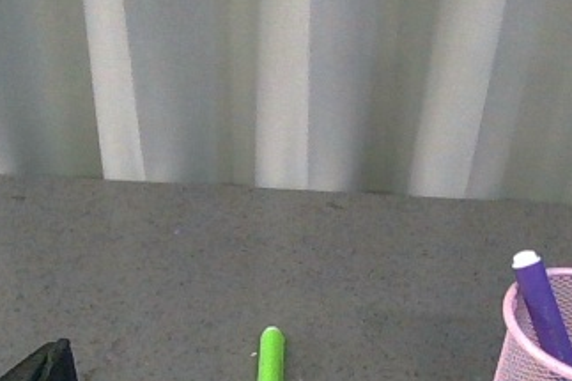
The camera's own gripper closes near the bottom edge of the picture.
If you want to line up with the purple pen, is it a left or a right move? right
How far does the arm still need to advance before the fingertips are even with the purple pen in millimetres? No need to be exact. ~229 millimeters
